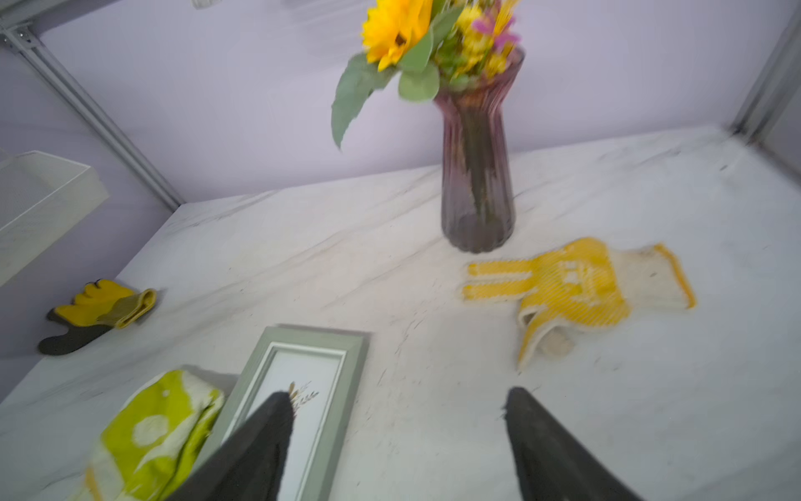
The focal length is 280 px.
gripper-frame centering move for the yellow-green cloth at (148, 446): left 27.8 cm, down 23.7 cm
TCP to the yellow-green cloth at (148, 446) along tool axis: 12.3 cm
